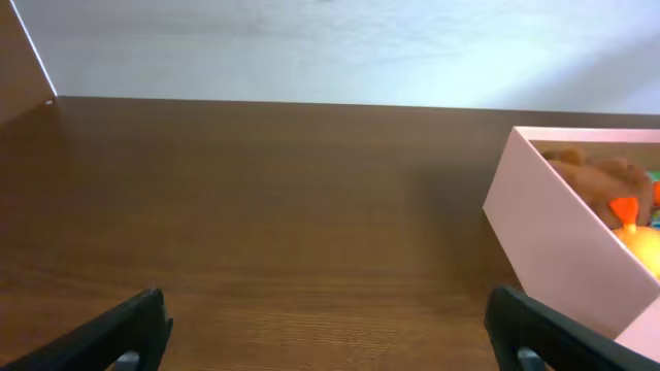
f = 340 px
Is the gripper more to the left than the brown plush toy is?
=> yes
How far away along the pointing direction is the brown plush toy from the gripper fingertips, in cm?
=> 18.5 cm
